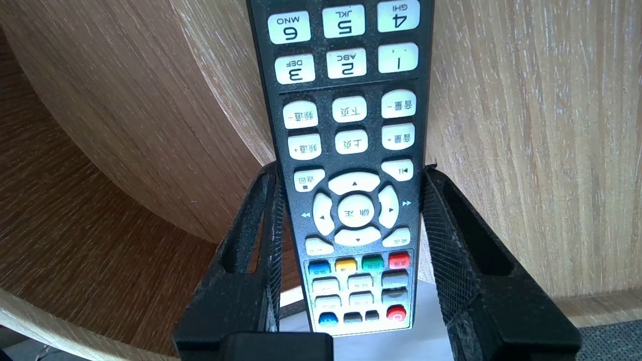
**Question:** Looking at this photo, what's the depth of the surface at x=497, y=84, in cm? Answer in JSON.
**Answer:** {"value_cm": 12.1}

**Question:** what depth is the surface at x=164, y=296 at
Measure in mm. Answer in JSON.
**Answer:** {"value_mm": 223}

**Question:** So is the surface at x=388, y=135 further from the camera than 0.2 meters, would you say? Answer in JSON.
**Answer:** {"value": false}

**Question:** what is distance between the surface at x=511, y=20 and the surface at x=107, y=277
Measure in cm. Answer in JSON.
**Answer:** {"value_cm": 25.0}

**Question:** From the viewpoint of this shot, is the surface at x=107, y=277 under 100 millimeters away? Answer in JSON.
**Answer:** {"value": false}

